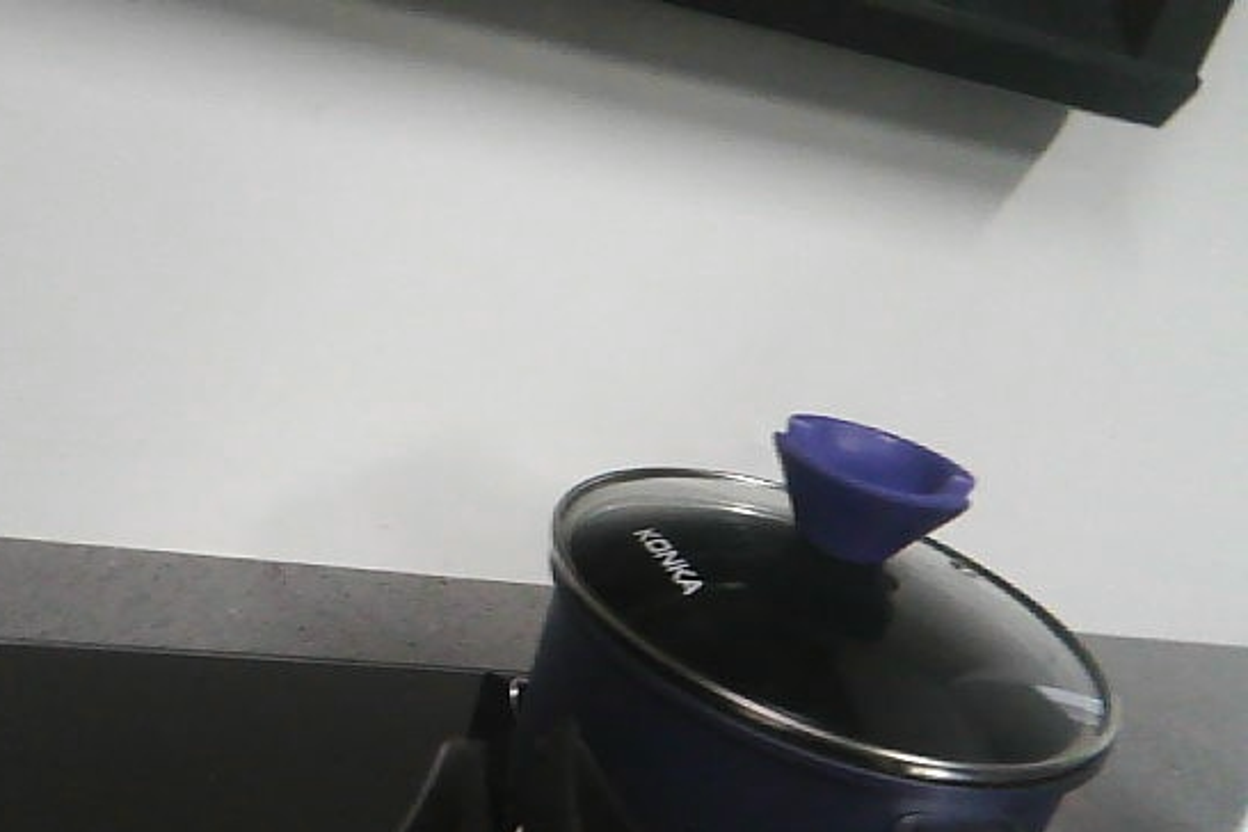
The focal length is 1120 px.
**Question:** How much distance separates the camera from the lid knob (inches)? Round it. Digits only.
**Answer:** 12

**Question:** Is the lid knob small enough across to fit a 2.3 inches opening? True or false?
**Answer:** True.

